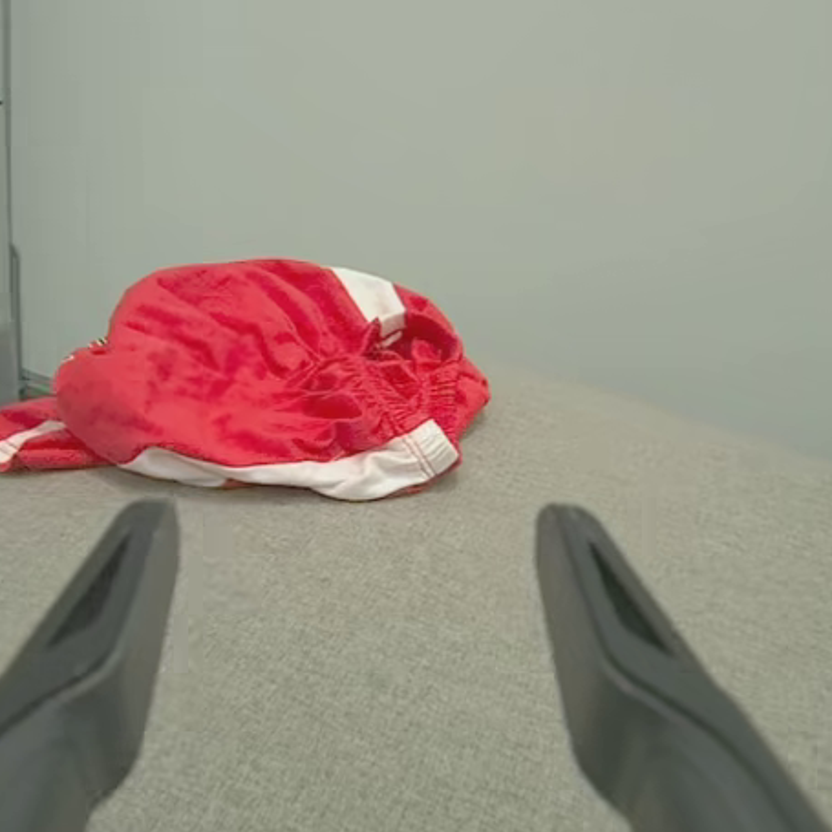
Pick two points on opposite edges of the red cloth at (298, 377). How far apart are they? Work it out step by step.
Actual size ≈ 20.7 cm
Edge pixels: (68, 359), (487, 393)
Apparent size = √((487 - 68)² + (393 - 359)²) = 420 px
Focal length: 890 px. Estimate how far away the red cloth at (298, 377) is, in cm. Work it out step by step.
Depth = focal length × actual size / apparent size = 890 × 20.7 / 420 = 43.9 cm
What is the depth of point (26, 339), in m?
1.10
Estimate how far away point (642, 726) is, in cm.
7.8
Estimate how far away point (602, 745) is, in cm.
8.2
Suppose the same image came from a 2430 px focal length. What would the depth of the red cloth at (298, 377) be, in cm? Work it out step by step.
Depth = focal length × actual size / apparent size = 2430 × 20.7 / 420 = 119.8 cm
